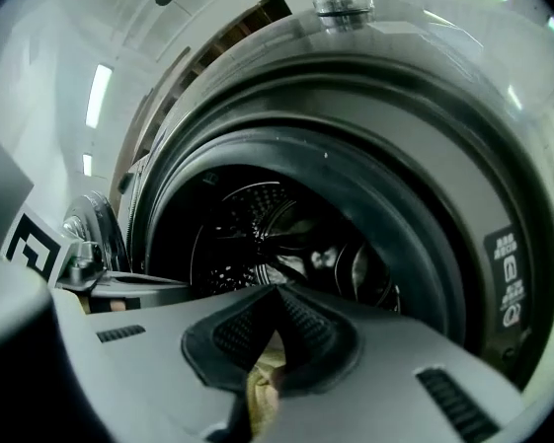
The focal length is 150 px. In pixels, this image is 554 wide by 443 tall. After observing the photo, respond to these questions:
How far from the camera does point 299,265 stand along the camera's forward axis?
1.819 ft

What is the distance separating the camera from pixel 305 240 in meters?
0.549

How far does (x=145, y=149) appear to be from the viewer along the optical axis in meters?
1.044

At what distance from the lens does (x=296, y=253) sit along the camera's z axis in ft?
1.865
